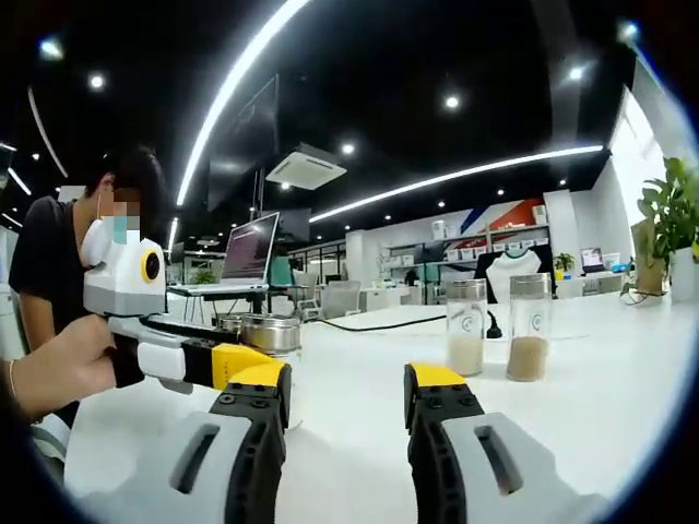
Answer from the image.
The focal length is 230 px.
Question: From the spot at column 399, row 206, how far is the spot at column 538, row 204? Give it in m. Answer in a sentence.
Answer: A straight line from the spot at column 399, row 206 to the spot at column 538, row 204 would be 3.353 metres long.

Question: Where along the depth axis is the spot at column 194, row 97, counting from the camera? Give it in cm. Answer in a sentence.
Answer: The camera sees the spot at column 194, row 97 at a depth of 169.6 centimetres.

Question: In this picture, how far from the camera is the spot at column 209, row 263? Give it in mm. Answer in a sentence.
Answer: The spot at column 209, row 263 is at a depth of 5404 millimetres.

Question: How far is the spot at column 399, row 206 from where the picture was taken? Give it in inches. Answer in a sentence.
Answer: The z-distance from the camera to the spot at column 399, row 206 is 207.9 inches.

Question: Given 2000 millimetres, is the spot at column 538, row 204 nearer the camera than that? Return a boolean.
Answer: false

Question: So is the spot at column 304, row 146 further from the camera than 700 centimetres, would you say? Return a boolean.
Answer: false

